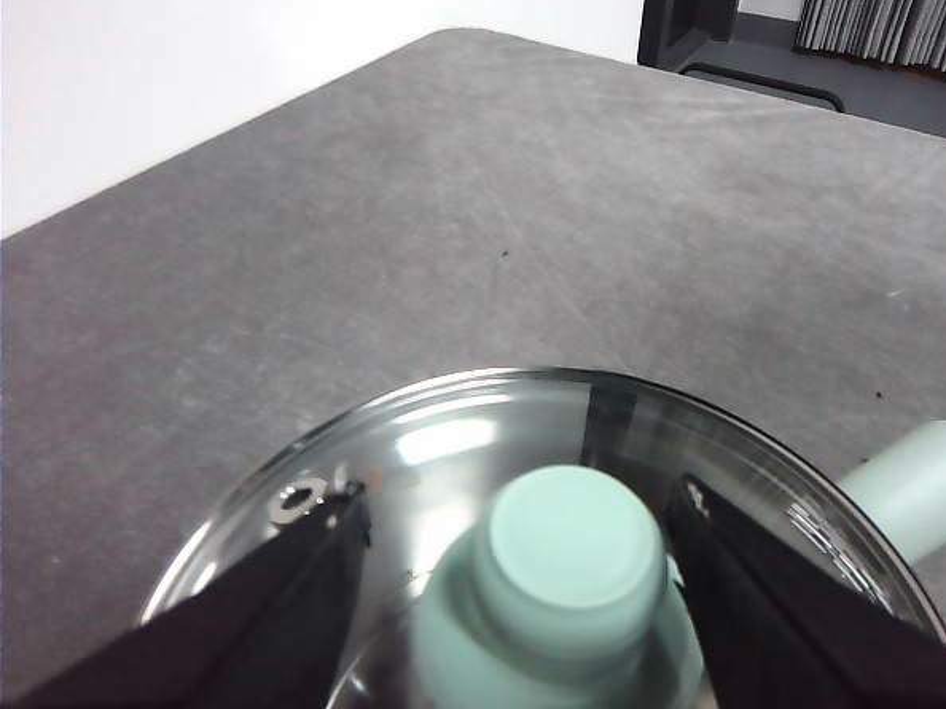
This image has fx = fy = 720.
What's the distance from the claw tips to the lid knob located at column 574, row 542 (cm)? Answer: 1.6
